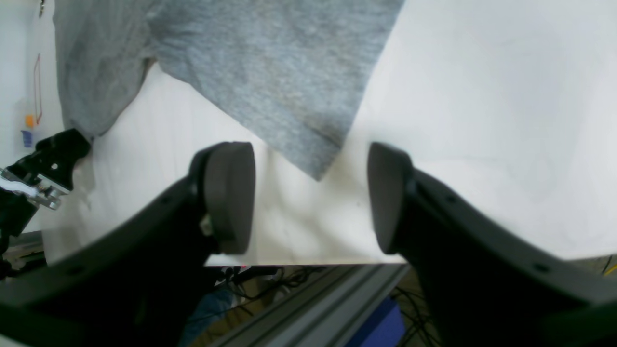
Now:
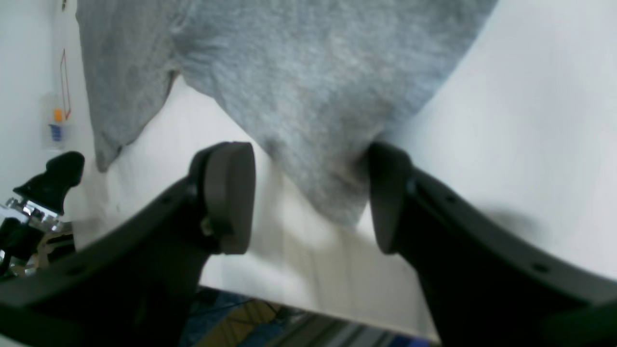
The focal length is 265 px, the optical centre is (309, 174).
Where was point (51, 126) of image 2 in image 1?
[23, 132]
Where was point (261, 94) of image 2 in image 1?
[232, 71]
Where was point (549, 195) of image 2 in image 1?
[463, 128]
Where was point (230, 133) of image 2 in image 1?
[204, 113]
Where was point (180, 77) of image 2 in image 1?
[155, 64]
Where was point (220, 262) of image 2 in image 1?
hidden
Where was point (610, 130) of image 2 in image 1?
[501, 68]
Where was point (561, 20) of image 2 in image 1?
out of view
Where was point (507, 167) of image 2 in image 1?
[431, 109]
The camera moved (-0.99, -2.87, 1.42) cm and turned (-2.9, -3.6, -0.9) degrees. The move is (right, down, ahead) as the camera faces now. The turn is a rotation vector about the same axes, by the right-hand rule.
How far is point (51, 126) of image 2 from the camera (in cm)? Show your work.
In image 1: (23, 132)
Lens distortion: small
With the camera's turn undone = (23, 132) rotated by (2.9, 3.6, 0.9) degrees = (55, 117)
Shift in y = 117 - 126 = -9 px, too small to triangulate
Depth by eye: about 78.3 cm
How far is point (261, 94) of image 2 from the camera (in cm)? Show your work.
In image 1: (232, 71)
Lens distortion: small
With the camera's turn undone = (232, 71) rotated by (2.9, 3.6, 0.9) degrees = (250, 56)
Shift in y = 56 - 94 = -38 px
Pixels from centre = 56 - 174 = -118 px
Depth = (focal length * move down - pixels from centre * move ahead) / shift = (265 * (-2.87) - (-118) * 1.42) / (-38) = (-760.55 - (-167.56)) / (-38) = -592.99 / (-38) = 15.6 cm
